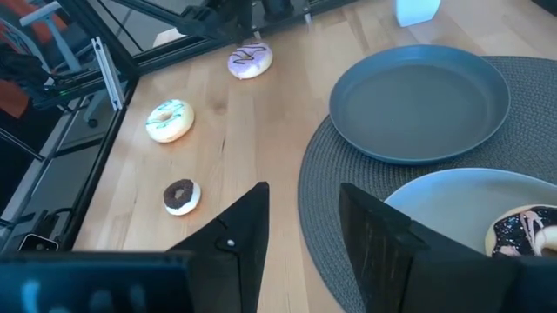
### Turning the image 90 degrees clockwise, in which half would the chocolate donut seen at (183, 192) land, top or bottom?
Top.

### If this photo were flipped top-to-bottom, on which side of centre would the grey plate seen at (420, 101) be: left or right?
Right.

